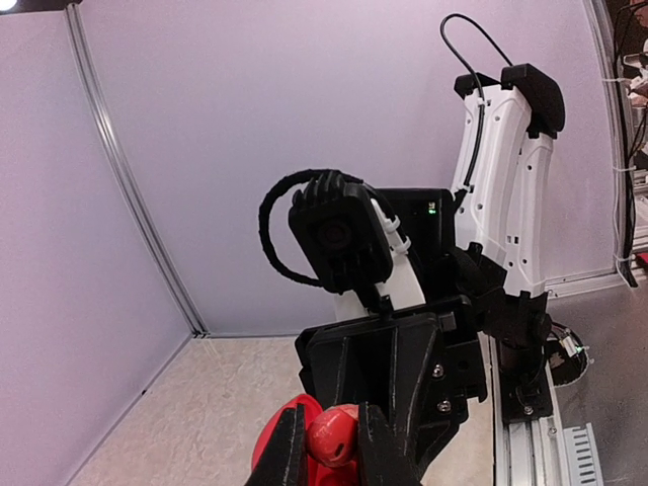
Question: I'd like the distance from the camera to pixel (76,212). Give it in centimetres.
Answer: The depth is 65.3 centimetres.

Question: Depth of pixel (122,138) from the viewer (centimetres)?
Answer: Depth: 75.2 centimetres.

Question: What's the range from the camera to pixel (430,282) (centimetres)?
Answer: Maybe 25.4 centimetres.

